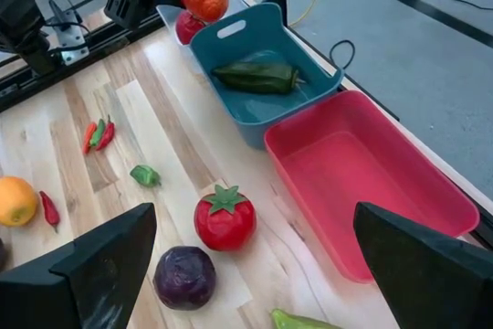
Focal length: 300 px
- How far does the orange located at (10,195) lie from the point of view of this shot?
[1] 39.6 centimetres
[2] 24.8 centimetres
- 1
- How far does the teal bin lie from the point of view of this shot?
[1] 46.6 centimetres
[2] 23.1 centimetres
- 1
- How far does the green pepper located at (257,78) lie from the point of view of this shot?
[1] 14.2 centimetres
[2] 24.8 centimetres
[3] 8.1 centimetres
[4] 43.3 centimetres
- 4
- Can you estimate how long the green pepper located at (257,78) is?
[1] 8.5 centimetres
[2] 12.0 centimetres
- 2
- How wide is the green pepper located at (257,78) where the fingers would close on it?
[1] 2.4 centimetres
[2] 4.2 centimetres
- 2
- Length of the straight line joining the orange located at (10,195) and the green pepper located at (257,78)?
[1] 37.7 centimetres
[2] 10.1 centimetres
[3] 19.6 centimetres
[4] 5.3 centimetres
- 1
